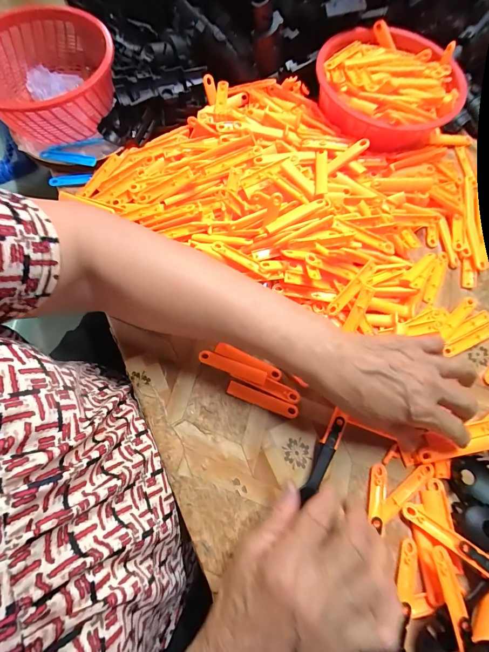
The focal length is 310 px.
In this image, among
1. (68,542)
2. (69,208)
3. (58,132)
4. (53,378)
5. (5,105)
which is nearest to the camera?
(68,542)

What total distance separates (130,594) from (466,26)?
29.66 inches

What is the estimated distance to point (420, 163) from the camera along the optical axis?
0.40 meters

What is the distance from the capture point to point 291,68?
0.42 meters

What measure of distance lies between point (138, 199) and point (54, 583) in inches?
14.98

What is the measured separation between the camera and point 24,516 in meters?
0.17

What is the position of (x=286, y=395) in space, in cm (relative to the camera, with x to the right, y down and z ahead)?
(4.4, 7.3, 32.5)

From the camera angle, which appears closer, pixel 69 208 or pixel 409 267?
pixel 69 208

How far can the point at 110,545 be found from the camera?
0.20m

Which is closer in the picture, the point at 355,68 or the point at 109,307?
the point at 109,307

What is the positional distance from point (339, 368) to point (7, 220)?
0.25 metres

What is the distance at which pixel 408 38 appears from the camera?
415mm

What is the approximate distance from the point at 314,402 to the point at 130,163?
1.238 feet

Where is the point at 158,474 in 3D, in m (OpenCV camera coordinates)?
(-0.080, 0.138, 0.291)

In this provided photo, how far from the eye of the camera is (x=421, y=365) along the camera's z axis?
0.26 meters

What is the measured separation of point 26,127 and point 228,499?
1.600 feet

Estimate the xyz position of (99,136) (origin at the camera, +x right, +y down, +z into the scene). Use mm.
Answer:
(-196, -256, 422)

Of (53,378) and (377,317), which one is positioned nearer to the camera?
(53,378)

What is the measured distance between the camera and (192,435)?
1.019 feet

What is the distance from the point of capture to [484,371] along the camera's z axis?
349 mm

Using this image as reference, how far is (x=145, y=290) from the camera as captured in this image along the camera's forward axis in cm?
24.4

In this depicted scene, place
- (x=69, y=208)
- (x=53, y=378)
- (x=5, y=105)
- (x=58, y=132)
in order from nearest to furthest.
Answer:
(x=53, y=378), (x=69, y=208), (x=5, y=105), (x=58, y=132)

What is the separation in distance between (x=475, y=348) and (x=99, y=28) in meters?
0.60
